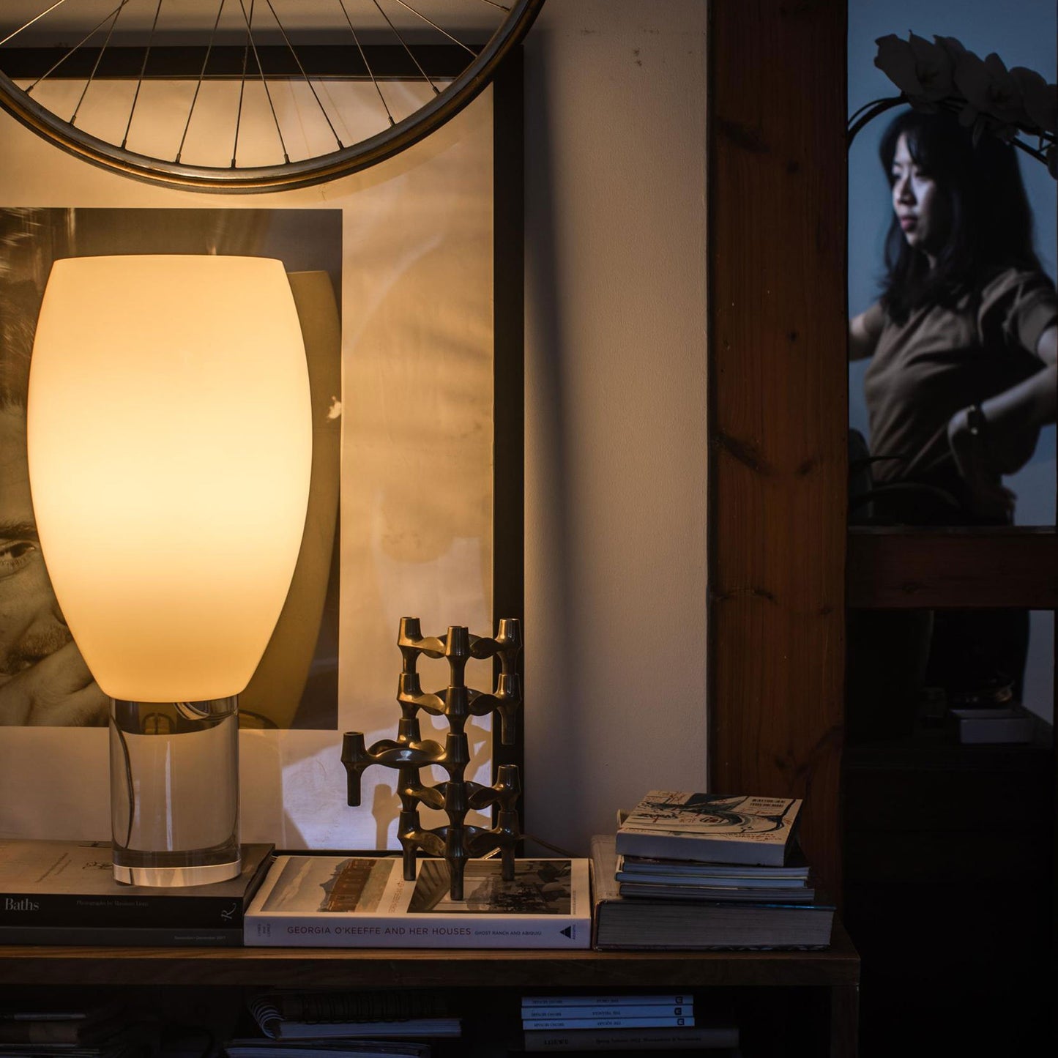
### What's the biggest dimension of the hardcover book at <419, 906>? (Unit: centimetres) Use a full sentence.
In real life, the hardcover book at <419, 906> is about 24.4 cm long.

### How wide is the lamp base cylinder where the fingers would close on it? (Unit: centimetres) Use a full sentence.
The lamp base cylinder is roughly 9.1 cm across.

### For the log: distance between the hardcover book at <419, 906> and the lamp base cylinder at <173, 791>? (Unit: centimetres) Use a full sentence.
The Euclidean distance from the hardcover book at <419, 906> to the lamp base cylinder at <173, 791> measures 19.4 cm.

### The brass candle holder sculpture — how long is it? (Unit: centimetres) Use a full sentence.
The actual length of the brass candle holder sculpture is close to 20.0 cm.

